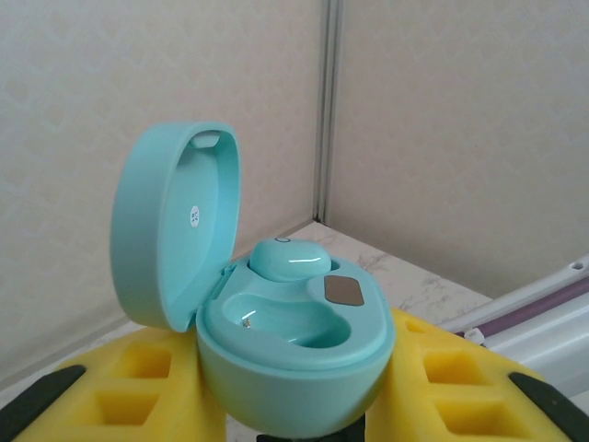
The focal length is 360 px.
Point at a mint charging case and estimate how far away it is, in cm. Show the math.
Pixel: (295, 352)
Edge pixels: (125, 164), (361, 414)
Size in pixels = √((361 - 125)² + (414 - 164)²) = 344 px
Physical size ≈ 6.3 cm
Depth = focal length · physical size / size in pixels = 360 · 6.3 / 344 = 6.6 cm
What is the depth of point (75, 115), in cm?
50.0
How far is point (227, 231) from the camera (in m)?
0.108
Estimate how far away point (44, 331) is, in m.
0.578
